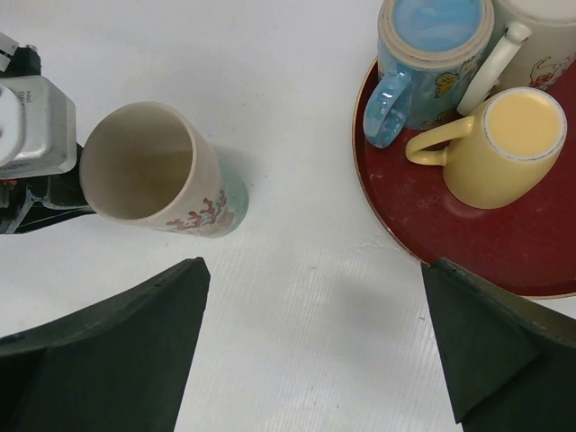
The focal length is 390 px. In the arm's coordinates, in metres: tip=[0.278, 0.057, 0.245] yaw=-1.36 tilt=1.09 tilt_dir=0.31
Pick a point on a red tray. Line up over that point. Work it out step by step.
Red tray: at (562, 243)
Spot straight below the gripper: (354, 281)
Gap right in the image ≈ 0.190 m
Gap up in the image ≈ 0.032 m
Image right, in the arm's axes = (cos(yaw), sin(yaw)) = (cos(-1.36), sin(-1.36)) = (0.209, -0.978)
Image up, in the arm's axes = (-sin(yaw), cos(yaw)) = (0.978, 0.209)
Move = gap right × image right + gap up × image up = 0.190 × (0.209, -0.978) + 0.032 × (0.978, 0.209) = (0.071, -0.179) m
Goal = tip + move = (0.278, 0.057) + (0.071, -0.179) = (0.349, -0.122) m
Distance to move = √(0.071² + (-0.179)²) = 0.193 m
Already lined up (within 0.02 m)? 0.193 ≥ 0.02, so no
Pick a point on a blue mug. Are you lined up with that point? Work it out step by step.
Blue mug: at (436, 31)
Spot straight below the gripper: (354, 281)
Gap right in the image ≈ 0.072 m
Gap up in the image ≈ 0.174 m
Image right, in the arm's axes = (cos(yaw), sin(yaw)) = (cos(-1.36), sin(-1.36)) = (0.209, -0.978)
Image up, in the arm's axes = (-sin(yaw), cos(yaw)) = (0.978, 0.209)
Move = gap right × image right + gap up × image up = 0.072 × (0.209, -0.978) + 0.174 × (0.978, 0.209) = (0.185, -0.034) m
Goal = tip + move = (0.278, 0.057) + (0.185, -0.034) = (0.463, 0.023) m
Distance to move = √(0.185² + (-0.034)²) = 0.188 m
Lined up (within 0.02 m)? 0.188 ≥ 0.02, so no
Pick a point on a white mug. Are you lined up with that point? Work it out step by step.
White mug: at (546, 29)
Spot straight below the gripper: (354, 281)
Gap right in the image ≈ 0.151 m
Gap up in the image ≈ 0.174 m
Image right, in the arm's axes = (cos(yaw), sin(yaw)) = (cos(-1.36), sin(-1.36)) = (0.209, -0.978)
Image up, in the arm's axes = (-sin(yaw), cos(yaw)) = (0.978, 0.209)
Move = gap right × image right + gap up × image up = 0.151 × (0.209, -0.978) + 0.174 × (0.978, 0.209) = (0.202, -0.111) m
Goal = tip + move = (0.278, 0.057) + (0.202, -0.111) = (0.480, -0.054) m
Distance to move = √(0.202² + (-0.111)²) = 0.230 m
Lined up (within 0.02 m)? 0.230 ≥ 0.02, so no
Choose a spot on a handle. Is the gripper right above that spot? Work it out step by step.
Handle: at (517, 33)
Spot straight below the gripper: (354, 281)
Gap right in the image ≈ 0.133 m
Gap up in the image ≈ 0.175 m
Image right, in the arm's axes = (cos(yaw), sin(yaw)) = (cos(-1.36), sin(-1.36)) = (0.209, -0.978)
Image up, in the arm's axes = (-sin(yaw), cos(yaw)) = (0.978, 0.209)
Move = gap right × image right + gap up × image up = 0.133 × (0.209, -0.978) + 0.175 × (0.978, 0.209) = (0.199, -0.093) m
Goal = tip + move = (0.278, 0.057) + (0.199, -0.093) = (0.477, -0.036) m
Distance to move = √(0.199² + (-0.093)²) = 0.220 m
Lined up (within 0.02 m)? 0.220 ≥ 0.02, so no
